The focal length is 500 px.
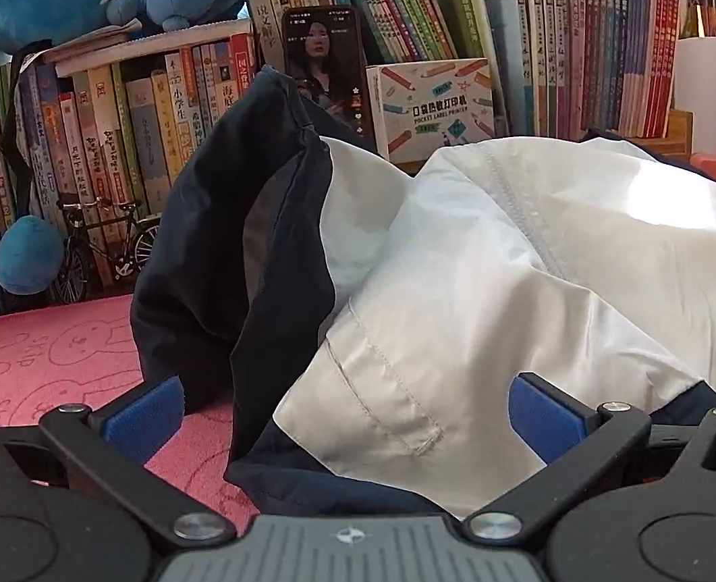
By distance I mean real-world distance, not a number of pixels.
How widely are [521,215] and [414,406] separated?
13.5 centimetres

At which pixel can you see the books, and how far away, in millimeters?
(115, 136), 431 millimeters

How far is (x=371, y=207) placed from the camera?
26.9 centimetres

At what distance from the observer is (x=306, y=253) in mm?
220

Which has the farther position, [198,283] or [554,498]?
[198,283]

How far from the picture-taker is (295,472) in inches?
6.54

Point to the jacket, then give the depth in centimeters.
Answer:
(554, 292), 16.5 centimeters

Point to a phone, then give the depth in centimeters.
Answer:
(324, 55), 47.9 centimeters

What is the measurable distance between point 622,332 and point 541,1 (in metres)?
0.444

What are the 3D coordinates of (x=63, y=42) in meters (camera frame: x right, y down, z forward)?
(-0.284, -0.235, 0.383)

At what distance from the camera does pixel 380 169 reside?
278 millimetres

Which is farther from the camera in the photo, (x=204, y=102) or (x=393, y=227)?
(x=204, y=102)

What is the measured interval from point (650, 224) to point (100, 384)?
1.133 ft

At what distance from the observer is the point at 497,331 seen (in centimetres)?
17.0

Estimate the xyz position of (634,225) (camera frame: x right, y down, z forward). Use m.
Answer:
(0.132, -0.030, 0.215)

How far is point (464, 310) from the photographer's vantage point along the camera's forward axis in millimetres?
180

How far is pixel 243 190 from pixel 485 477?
15.2cm

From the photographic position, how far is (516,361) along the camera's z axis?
16.8cm

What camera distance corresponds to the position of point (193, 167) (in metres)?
0.205
